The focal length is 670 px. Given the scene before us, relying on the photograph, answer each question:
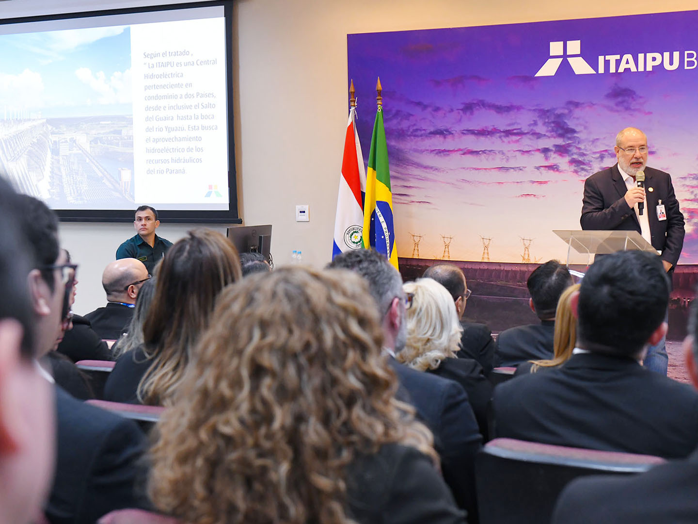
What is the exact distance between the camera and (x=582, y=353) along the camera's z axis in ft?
5.72

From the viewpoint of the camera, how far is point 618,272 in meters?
1.77

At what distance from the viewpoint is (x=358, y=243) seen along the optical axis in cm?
584

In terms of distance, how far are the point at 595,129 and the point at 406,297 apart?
3514 millimetres

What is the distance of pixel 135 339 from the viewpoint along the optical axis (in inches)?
96.5

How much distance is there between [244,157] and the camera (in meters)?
6.44

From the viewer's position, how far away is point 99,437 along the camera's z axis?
4.35ft

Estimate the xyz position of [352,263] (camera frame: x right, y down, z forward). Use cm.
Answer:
(1, 0, 219)

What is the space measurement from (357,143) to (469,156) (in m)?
0.98

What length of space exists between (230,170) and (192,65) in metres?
1.02

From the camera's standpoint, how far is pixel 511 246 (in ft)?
18.6

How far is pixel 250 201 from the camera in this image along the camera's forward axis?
6.46 m

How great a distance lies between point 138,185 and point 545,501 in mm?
5904

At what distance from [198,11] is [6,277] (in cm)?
632

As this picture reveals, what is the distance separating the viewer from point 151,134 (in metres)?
6.50

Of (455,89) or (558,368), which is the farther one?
(455,89)

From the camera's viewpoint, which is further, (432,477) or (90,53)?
(90,53)

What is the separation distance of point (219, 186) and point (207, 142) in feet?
1.38

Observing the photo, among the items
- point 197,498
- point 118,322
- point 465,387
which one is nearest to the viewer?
point 197,498

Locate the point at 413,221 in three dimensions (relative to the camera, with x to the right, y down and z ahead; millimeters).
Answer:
(573, -365, 5950)

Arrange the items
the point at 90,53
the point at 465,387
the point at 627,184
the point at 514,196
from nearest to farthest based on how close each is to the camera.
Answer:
the point at 465,387
the point at 627,184
the point at 514,196
the point at 90,53

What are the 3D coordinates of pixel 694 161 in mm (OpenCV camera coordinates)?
(2675, -778, 5087)

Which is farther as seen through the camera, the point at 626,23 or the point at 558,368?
the point at 626,23
